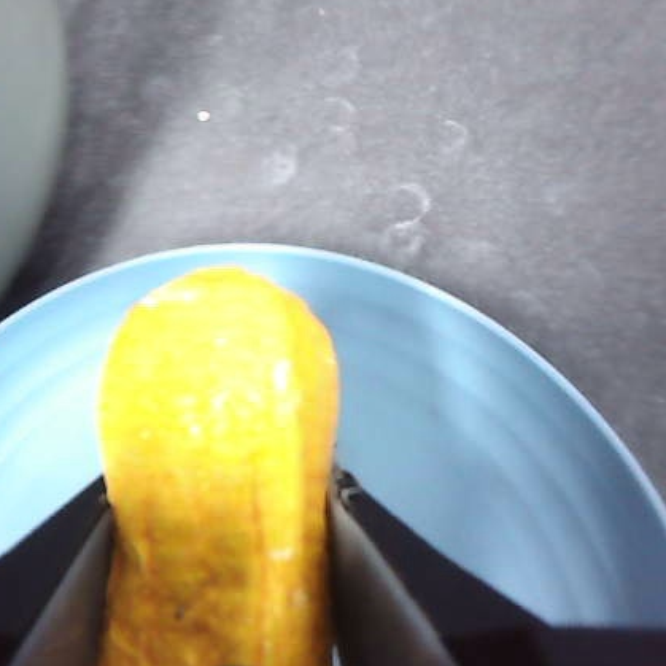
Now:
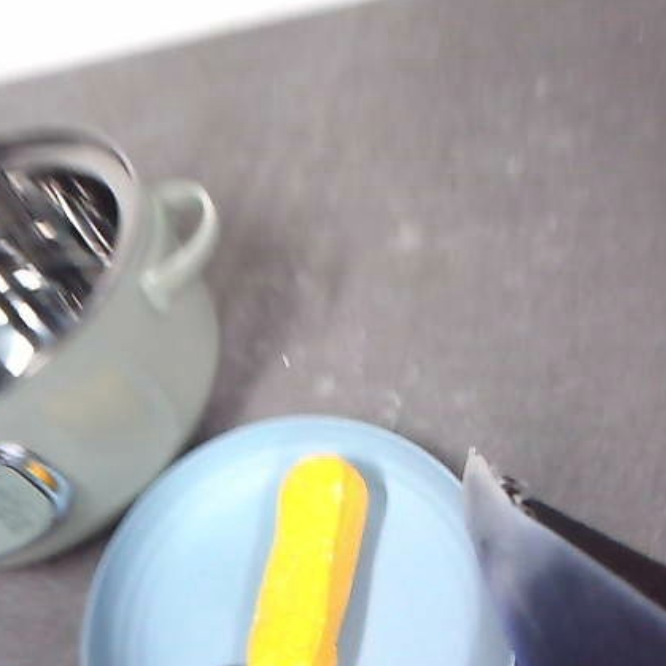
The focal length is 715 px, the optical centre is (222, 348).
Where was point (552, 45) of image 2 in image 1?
out of view
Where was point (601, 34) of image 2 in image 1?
out of view
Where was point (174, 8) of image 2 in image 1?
out of view
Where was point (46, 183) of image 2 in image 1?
out of view
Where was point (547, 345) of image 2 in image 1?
out of view
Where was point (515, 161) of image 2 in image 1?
out of view
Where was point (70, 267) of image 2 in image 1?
out of view
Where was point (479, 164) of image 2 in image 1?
out of view
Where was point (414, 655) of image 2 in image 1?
out of view
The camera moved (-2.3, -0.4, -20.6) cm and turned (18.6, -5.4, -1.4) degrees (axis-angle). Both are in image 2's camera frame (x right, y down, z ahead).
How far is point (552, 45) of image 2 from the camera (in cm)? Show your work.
Match in image 1: out of view, so can't triangulate
Depth ≈ 56.5 cm
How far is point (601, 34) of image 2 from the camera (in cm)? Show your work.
Match in image 1: out of view, so can't triangulate
Depth ≈ 55.2 cm
